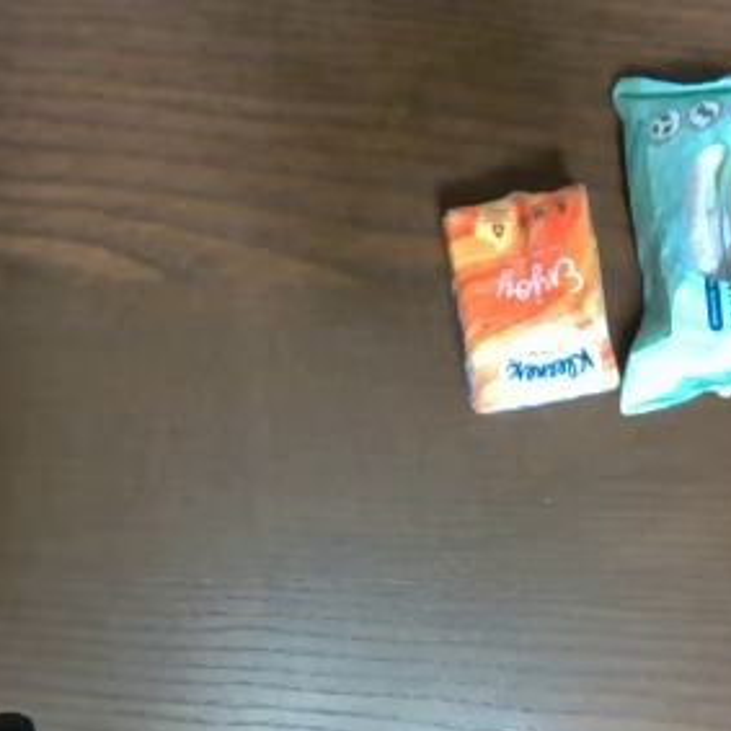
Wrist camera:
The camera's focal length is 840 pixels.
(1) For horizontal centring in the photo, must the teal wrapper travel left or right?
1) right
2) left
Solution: 2) left
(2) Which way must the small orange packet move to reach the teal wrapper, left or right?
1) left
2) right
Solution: 2) right
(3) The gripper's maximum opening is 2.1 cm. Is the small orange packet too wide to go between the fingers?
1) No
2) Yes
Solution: 2) Yes
